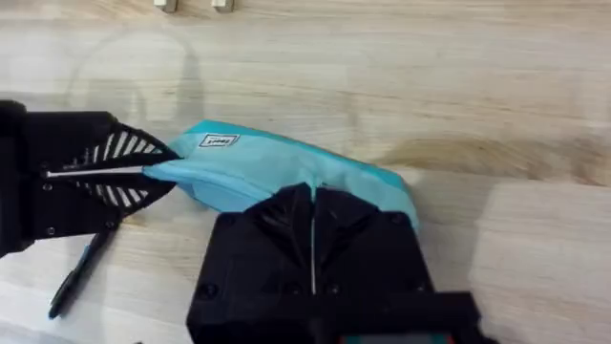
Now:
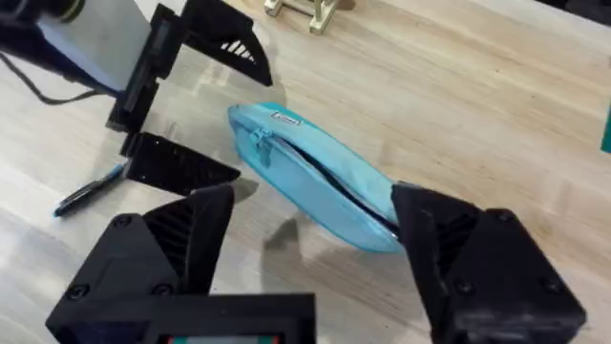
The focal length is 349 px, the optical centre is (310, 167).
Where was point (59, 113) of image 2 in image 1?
hidden
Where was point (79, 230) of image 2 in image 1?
[80, 323]
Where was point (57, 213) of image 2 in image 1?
[52, 313]
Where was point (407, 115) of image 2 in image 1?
[366, 68]
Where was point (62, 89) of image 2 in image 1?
hidden
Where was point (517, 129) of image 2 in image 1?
[522, 26]
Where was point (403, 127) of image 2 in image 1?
[367, 86]
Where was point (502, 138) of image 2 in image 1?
[503, 47]
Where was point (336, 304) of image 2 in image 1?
hidden
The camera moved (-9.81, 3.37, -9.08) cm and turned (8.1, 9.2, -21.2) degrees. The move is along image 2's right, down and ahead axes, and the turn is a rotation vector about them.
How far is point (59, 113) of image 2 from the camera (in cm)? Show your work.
Same point in image 1: hidden, so can't triangulate
Depth by eye ≈ 44.5 cm
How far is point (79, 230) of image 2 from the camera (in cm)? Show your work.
Same point in image 1: (80, 323)
Lens distortion: small
Without the rotation = (80, 323) rotated by (-8.1, -9.2, 21.2) degrees = (-93, 285)
Parallax in x = -93 - 79 = -172 px
Pixels from centre = -93 - 310 = -403 px
Depth = (focal length · move right - pixels from centre · move ahead) / parallax = (349 · (-9.81) - (-403) · (-9.08)) / (-172) = (-3423.69 - 3659.24) / (-172) = -7082.93 / (-172) = 41.2 cm
